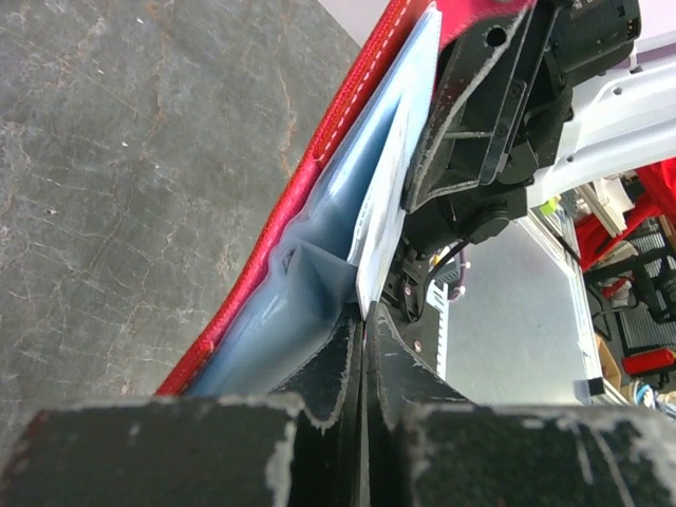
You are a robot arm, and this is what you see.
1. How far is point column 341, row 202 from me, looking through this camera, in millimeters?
125 millimeters
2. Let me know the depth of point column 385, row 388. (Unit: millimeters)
80 millimeters
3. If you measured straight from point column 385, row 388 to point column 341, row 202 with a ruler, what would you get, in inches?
2.3 inches
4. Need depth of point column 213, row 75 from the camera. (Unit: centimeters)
40.4 centimeters
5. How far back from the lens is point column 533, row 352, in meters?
0.632 meters
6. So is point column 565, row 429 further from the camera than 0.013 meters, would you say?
yep
